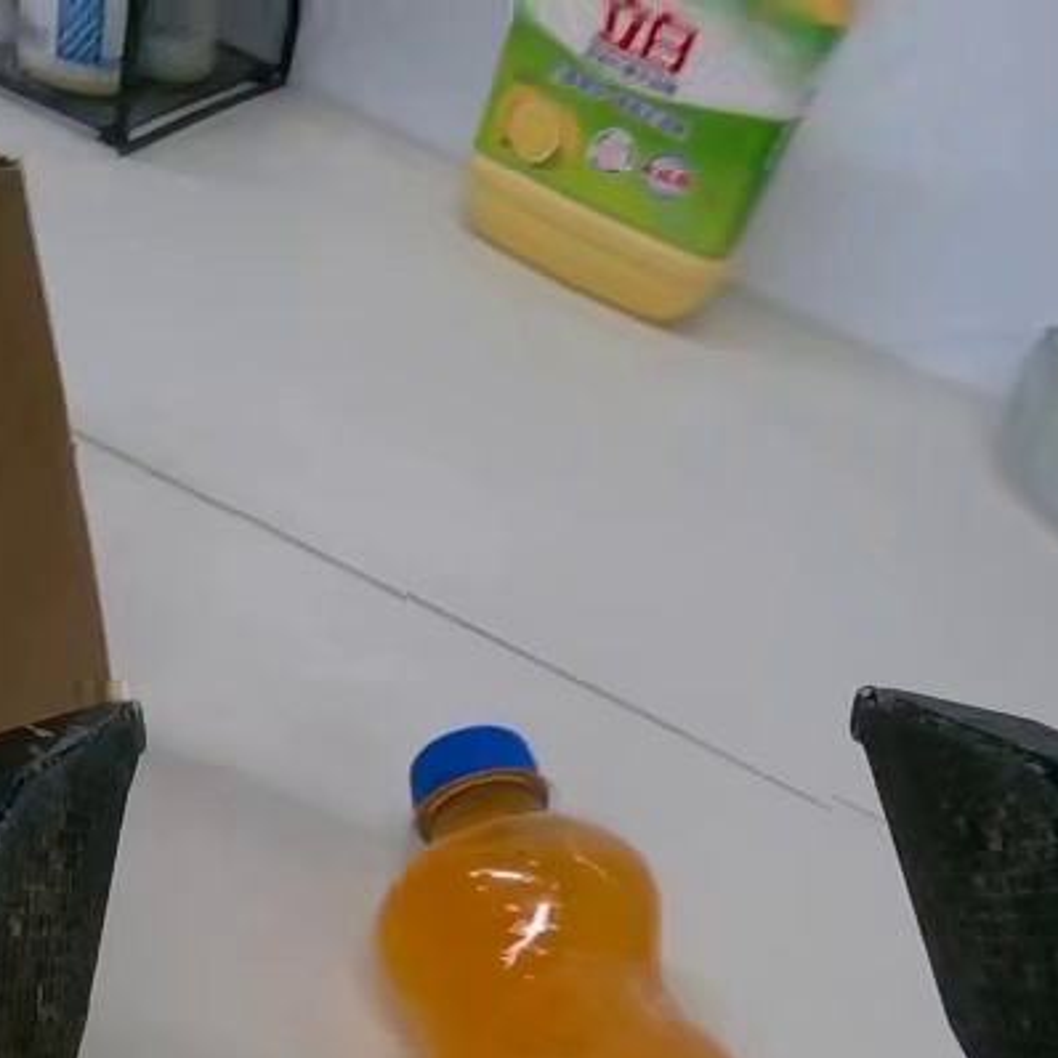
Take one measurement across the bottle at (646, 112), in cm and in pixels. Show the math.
Real size ≈ 13.5 cm
Opposite edges: (507, 46), (770, 172)
Size in pixels = √((770 − 507)² + (172 − 46)²) = 292 px
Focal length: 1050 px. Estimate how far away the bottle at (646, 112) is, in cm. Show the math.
Distance from the camera = focal length × real size ÷ size in pixels = 1050 × 13.5 ÷ 292 = 48.5 cm
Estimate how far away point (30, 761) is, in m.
0.078
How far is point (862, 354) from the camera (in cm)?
58.1
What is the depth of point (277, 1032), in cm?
20.8
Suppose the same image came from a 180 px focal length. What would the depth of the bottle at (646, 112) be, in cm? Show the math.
Distance from the camera = focal length × real size ÷ size in pixels = 180 × 13.5 ÷ 292 = 8.3 cm
